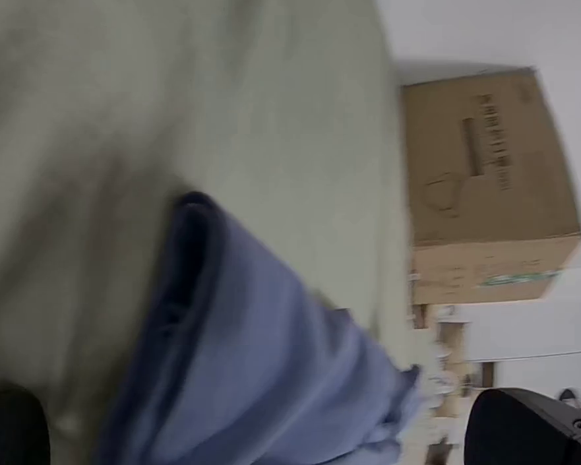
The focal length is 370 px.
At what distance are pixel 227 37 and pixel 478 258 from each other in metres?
0.956

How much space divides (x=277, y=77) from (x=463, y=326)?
6.493 feet

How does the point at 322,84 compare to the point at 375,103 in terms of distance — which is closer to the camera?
the point at 322,84

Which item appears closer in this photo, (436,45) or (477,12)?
(477,12)

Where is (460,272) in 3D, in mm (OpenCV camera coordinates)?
(503, 120, 1037)

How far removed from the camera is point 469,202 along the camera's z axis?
929mm

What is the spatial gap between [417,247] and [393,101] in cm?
37.1

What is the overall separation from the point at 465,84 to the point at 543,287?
28.72 inches

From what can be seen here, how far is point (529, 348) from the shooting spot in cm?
270.4

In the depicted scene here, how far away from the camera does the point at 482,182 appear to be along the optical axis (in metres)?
0.938

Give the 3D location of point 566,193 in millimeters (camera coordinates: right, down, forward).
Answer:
(736, -96, 827)

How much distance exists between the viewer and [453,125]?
3.456 feet

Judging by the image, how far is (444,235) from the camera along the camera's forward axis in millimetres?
919

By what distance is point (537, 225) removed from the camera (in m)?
0.830

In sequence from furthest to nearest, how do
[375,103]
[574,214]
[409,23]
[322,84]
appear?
1. [409,23]
2. [574,214]
3. [375,103]
4. [322,84]

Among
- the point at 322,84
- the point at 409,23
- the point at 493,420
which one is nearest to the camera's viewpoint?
the point at 493,420

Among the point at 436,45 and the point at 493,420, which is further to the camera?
the point at 436,45

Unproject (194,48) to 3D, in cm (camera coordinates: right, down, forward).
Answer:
(-3.9, -7.6, 13.9)

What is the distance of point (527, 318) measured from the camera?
8.357 ft

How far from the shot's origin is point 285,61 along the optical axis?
0.742ft

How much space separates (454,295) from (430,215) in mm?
418

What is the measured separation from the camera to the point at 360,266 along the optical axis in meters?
0.405

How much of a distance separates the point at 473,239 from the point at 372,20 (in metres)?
0.573
